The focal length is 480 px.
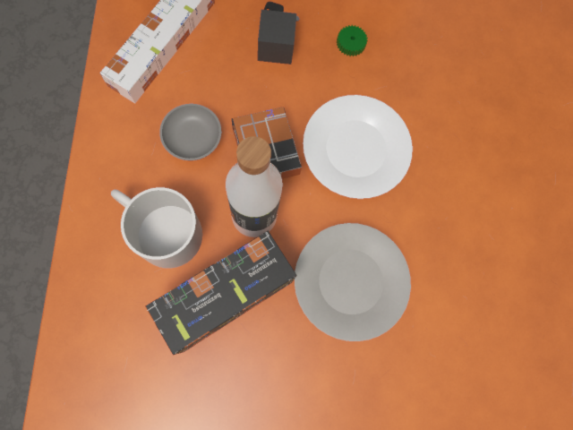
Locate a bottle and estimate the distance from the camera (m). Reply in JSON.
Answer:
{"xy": [253, 188], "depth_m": 0.471}

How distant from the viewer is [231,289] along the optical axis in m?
0.536

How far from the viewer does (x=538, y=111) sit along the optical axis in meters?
0.709

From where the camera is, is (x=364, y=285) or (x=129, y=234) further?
(x=364, y=285)

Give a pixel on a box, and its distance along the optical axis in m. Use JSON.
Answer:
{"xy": [221, 293], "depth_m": 0.535}

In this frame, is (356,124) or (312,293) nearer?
(312,293)

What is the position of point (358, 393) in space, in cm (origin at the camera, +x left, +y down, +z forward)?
(-8.9, 22.1, 60.0)

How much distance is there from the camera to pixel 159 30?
66.0cm

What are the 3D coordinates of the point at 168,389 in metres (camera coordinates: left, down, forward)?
(0.143, 0.211, 0.588)

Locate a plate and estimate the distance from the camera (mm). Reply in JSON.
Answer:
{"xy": [357, 146], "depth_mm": 674}

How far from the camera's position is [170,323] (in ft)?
1.718

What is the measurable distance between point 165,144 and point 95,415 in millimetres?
344

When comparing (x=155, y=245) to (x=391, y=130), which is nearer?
(x=155, y=245)

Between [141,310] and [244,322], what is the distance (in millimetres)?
130

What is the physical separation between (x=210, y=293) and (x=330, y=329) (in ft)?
0.540

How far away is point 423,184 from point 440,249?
0.305 ft

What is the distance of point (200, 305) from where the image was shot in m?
0.530

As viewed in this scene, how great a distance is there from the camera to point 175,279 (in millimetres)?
619

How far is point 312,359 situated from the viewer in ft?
1.989

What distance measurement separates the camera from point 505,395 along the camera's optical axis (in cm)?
61.1
